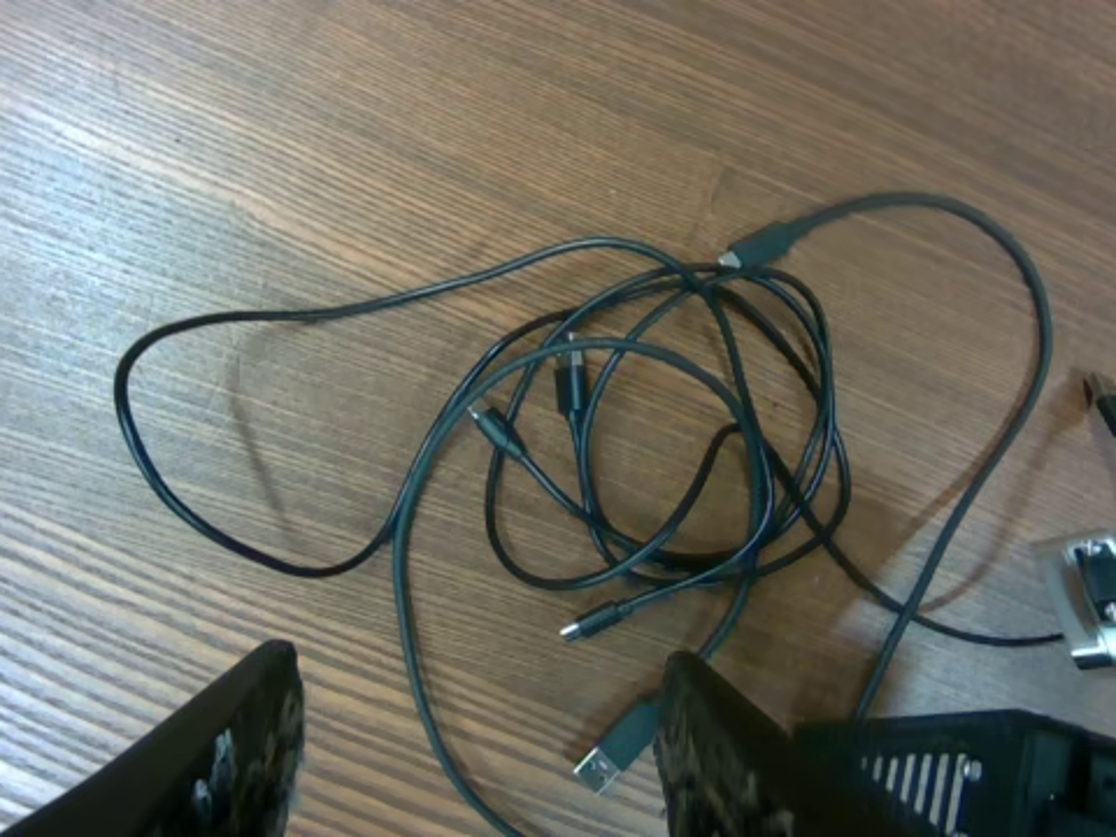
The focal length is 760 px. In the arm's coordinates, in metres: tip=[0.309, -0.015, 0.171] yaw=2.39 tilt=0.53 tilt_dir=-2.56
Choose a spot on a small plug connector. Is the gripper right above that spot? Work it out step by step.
Small plug connector: at (1105, 398)
Where the gripper would land: (418, 540)
Offset right in the picture ≈ 0.289 m
Offset up in the picture ≈ 0.058 m
Picture right, in the arm's axes = (cos(yaw), sin(yaw)) = (cos(2.39), sin(2.39)) = (-0.731, 0.683)
Picture up, in the arm's axes = (-sin(yaw), cos(yaw)) = (-0.683, -0.731)
Move = offset right × picture right + offset up × picture up = 0.289 × (-0.731, 0.683) + 0.058 × (-0.683, -0.731) = (-0.251, 0.155) m
Goal = tip + move = (0.309, -0.015) + (-0.251, 0.155) = (0.058, 0.140) m
Length of the move = √((-0.251)² + 0.155²) = 0.295 m
Lined up (within 0.02 m)? 0.295 ≥ 0.02, so no
